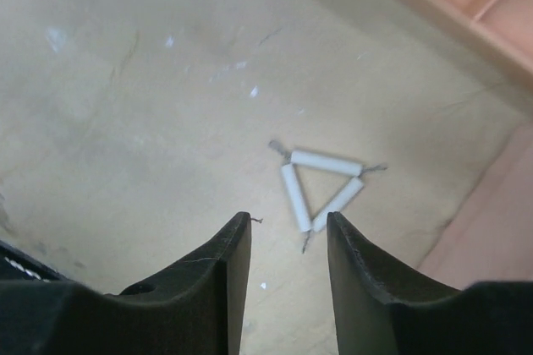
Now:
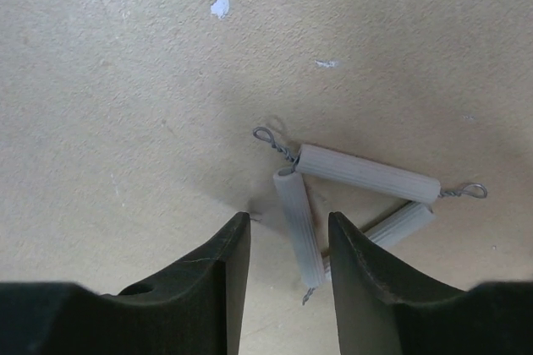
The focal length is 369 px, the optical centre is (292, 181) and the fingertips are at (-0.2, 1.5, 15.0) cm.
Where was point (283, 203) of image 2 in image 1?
[285, 179]
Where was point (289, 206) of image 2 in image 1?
[288, 180]
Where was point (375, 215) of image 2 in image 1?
[332, 184]
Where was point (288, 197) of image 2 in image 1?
[286, 176]
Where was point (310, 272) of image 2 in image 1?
[302, 221]
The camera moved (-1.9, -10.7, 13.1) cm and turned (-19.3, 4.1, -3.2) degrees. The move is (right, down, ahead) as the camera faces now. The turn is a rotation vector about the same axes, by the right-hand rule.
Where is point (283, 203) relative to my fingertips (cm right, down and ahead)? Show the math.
Match in image 1: (285, 179)
Lens distortion: small
Corrected for the turn = (285, 179) rotated by (19.3, -4.1, 3.2) degrees = (261, 48)
Parallax in y = 48 - 203 = -155 px
Pixels from centre = 48 - 181 = -133 px
Depth = (focal length * move down - pixels from centre * move ahead) / parallax = (369 * (-10.7) - (-133) * 13.1) / (-155) = (-3948.3 - (-1742.3)) / (-155) = -2206 / (-155) = 14.2 cm
Right of the camera = (x - centre x) * depth / focal length = (283 - 292) * 14.2 / 369 = -0.3 cm
Down from the camera = (y - centre y) * depth / focal length = (203 - 181) * 14.2 / 369 = 0.8 cm
Offset = (right, down, depth) - fingertips = (-0.3, 0.8, 14.2) - (-0.2, 1.5, 15.0) = (-0.1, -0.7, -0.8) cm
Between the fingers? yes
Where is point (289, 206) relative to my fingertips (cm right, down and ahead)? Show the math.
Match in image 1: (288, 180)
Lens distortion: small
Corrected for the turn = (288, 180) rotated by (19.3, -4.1, 3.2) degrees = (264, 49)
Parallax in y = 49 - 206 = -157 px
Pixels from centre = 49 - 181 = -132 px
Depth = (focal length * move down - pixels from centre * move ahead) / parallax = (369 * (-10.7) - (-132) * 13.1) / (-157) = (-3948.3 - (-1729.2)) / (-157) = -2219.1 / (-157) = 14.1 cm
Right of the camera = (x - centre x) * depth / focal length = (289 - 292) * 14.1 / 369 = -0.1 cm
Down from the camera = (y - centre y) * depth / focal length = (206 - 181) * 14.1 / 369 = 1.0 cm
Offset = (right, down, depth) - fingertips = (-0.1, 1.0, 14.1) - (-0.2, 1.5, 15.0) = (0.1, -0.5, -0.9) cm
Between the fingers? maybe
